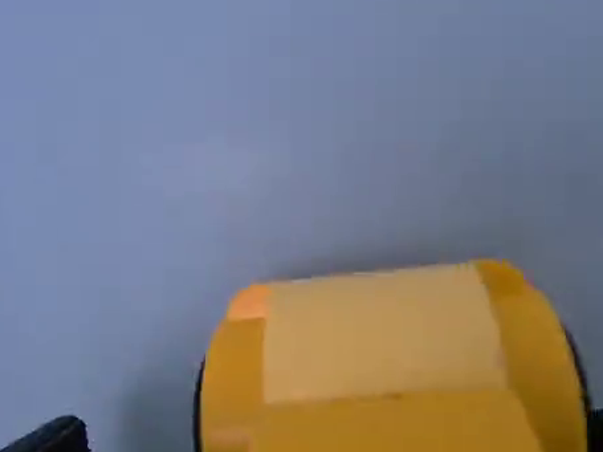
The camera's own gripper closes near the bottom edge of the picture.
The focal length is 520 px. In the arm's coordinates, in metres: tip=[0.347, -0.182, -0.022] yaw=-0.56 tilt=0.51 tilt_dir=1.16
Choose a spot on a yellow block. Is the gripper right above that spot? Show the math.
Yellow block: pixel (402, 330)
Going straight down, the gripper lands at: (338, 444)
Error right in the image ≈ 0.011 m
Error up in the image ≈ 0.022 m
Image right, in the arm's axes = (cos(yaw), sin(yaw)) = (cos(-0.56), sin(-0.56)) = (0.847, -0.531)
Image up, in the arm's axes = (-sin(yaw), cos(yaw)) = (0.531, 0.847)
Move = error right × image right + error up × image up = 0.011 × (0.847, -0.531) + 0.022 × (0.531, 0.847) = (0.021, 0.013) m
New position = tip + move = (0.347, -0.182) + (0.021, 0.013) = (0.368, -0.169) m
Length of the move = √(0.021² + 0.013²) = 0.025 m
Lined up (within 0.02 m)? 0.025 ≥ 0.02, so no
